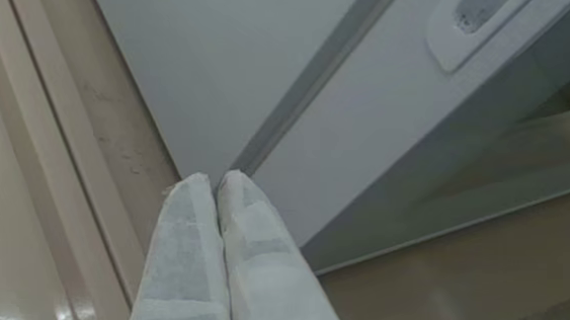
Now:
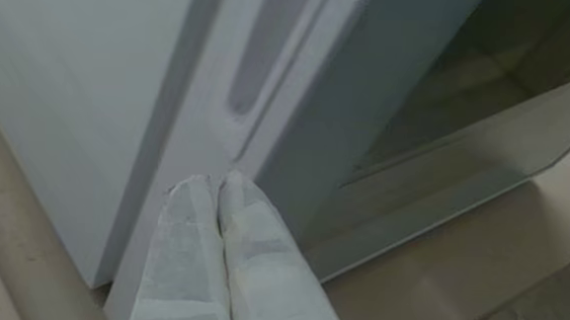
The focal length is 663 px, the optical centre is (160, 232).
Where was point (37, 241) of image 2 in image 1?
[143, 155]
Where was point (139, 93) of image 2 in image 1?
out of view
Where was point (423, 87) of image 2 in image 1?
out of view
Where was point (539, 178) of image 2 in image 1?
out of view
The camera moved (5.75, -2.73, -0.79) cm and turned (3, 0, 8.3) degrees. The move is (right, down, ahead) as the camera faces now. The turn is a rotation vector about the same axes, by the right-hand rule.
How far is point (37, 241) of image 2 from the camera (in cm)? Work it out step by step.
Match in image 1: (143, 155)
Lens distortion: small
Without the rotation = (143, 155) rotated by (-3, 0, -8.3) degrees = (135, 193)
Disparity in x = 135 - 37 = 98 px
Pixels from centre = 135 - 160 = -25 px
Depth = (focal length · move right - pixels from centre · move ahead) / disparity = (663 · 5.75 - (-25) · (-0.79)) / 98 = (3812.25 - 19.75) / 98 = 3792.5 / 98 = 38.7 cm
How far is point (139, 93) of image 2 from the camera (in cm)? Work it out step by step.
Match in image 1: out of view, so can't triangulate
Estimated depth ≈ 23.3 cm
